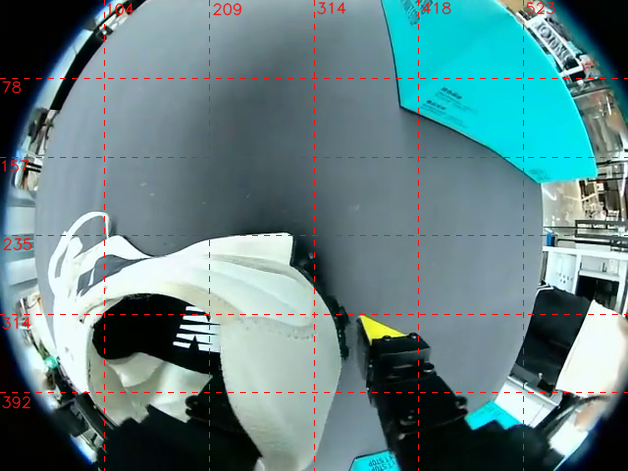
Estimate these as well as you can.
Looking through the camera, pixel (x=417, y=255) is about 6.2 inches away.
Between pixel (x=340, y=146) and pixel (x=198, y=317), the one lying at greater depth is pixel (x=340, y=146).
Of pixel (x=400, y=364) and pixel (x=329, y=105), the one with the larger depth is pixel (x=329, y=105).
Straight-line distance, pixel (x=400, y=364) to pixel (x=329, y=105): 7.0 inches.
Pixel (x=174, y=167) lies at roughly 4.7 inches from the camera.
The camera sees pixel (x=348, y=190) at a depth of 5.7 inches.
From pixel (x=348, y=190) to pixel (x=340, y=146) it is 1.4 inches.
